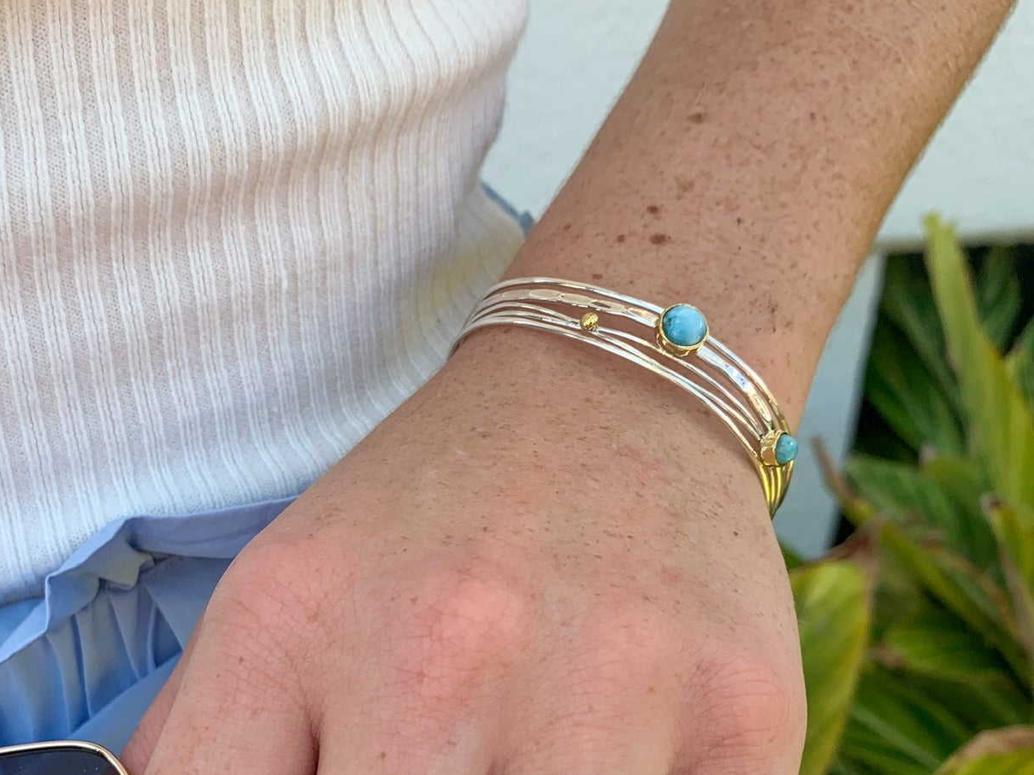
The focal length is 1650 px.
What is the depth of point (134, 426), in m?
0.301
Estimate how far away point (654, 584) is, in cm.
23.8
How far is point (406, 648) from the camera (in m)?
0.227
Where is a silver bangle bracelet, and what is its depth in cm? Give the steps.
Position in the image: (656, 352)
Edges: (495, 284), (796, 441)
Apparent span = sqrt((796 - 495)^2 + (441 - 284)^2) = 339 px
Actual span ≈ 5.7 cm
Depth = focal length * actual span / apparent span = 1650 * 5.7 / 339 = 27.7 cm
